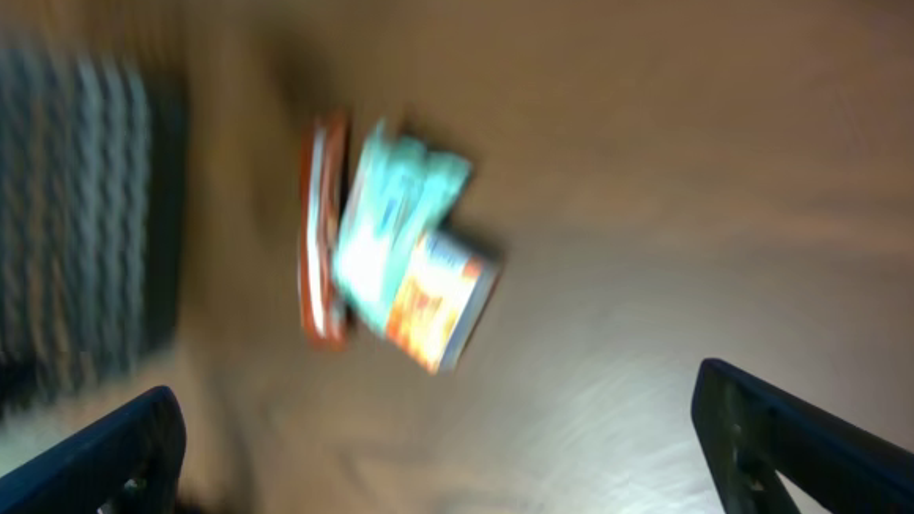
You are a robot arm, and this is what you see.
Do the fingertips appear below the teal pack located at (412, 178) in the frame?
Yes

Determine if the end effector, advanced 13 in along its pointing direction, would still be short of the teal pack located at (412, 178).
No

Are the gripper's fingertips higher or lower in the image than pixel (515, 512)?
Higher

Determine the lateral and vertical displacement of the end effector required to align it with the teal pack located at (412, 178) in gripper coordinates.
Left 0.3 in, down 1.4 in

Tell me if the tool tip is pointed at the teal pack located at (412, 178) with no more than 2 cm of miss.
No

